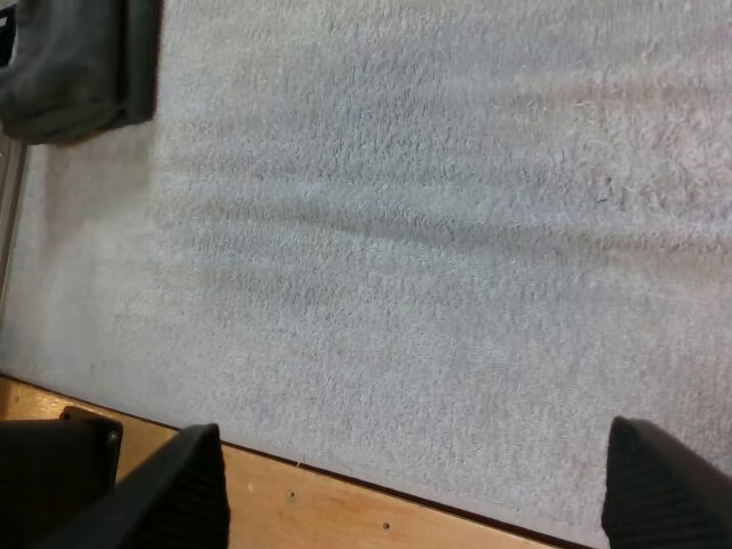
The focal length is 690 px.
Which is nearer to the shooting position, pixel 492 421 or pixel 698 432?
pixel 698 432

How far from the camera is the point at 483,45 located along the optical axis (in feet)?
1.221

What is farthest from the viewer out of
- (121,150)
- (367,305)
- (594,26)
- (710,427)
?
(121,150)

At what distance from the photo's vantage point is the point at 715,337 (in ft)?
0.949

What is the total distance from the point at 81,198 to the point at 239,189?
19.3 cm

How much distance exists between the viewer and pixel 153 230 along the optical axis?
1.725 feet

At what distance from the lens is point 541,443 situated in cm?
32.8

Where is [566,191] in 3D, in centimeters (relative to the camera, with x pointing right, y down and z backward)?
(9.2, -4.5, -33.5)

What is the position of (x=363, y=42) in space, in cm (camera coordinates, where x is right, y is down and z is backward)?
(-0.7, -14.7, -42.3)

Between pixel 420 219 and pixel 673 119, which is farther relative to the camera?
pixel 420 219

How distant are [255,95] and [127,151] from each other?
14.4cm

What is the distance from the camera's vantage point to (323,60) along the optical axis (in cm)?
44.2

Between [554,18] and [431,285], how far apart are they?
14.7 cm

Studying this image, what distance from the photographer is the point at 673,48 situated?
313 millimetres

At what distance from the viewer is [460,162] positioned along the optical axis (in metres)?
0.372

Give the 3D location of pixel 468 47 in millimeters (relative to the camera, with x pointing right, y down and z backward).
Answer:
(51, -128, -378)

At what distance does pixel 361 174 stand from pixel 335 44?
0.296 feet

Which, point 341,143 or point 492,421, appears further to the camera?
point 341,143

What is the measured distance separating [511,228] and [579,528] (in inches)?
5.68

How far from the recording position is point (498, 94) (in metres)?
0.363

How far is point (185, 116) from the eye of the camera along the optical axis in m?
0.519

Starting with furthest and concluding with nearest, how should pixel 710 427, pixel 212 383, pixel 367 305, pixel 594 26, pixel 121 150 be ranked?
pixel 121 150, pixel 212 383, pixel 367 305, pixel 594 26, pixel 710 427

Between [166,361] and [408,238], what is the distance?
0.715 ft
